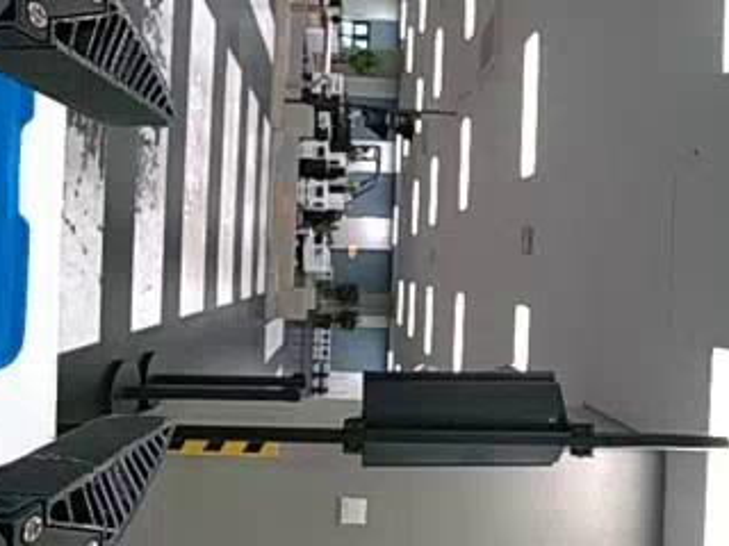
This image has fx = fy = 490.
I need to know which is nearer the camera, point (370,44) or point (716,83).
point (716,83)

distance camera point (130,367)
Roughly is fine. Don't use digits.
two hundred forty centimetres

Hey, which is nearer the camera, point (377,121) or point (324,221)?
point (377,121)

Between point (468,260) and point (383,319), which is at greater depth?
point (383,319)

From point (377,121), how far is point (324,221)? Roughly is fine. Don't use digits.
two hundred forty-three centimetres

